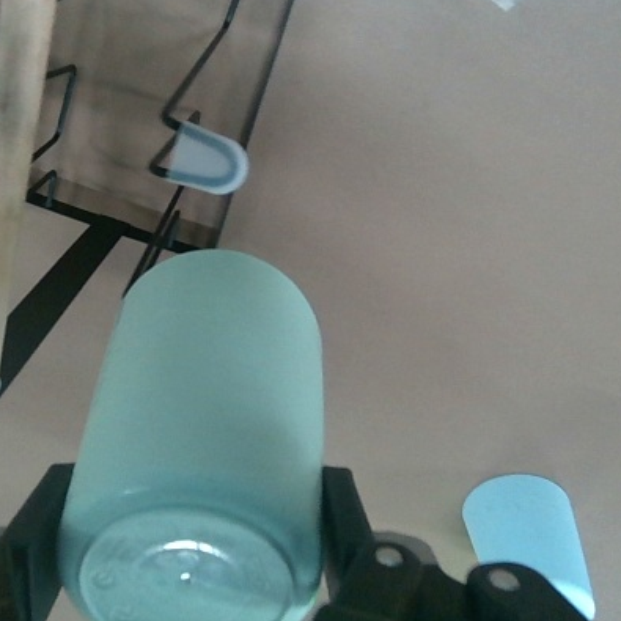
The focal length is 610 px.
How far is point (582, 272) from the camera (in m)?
0.36
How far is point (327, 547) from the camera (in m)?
0.13
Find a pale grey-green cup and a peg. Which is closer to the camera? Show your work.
Pale grey-green cup: at (202, 429), depth ≈ 13.1 cm
Peg: at (205, 158), depth ≈ 20.0 cm
Comparison: 13.1 < 20.0
Answer: pale grey-green cup
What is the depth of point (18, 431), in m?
0.48
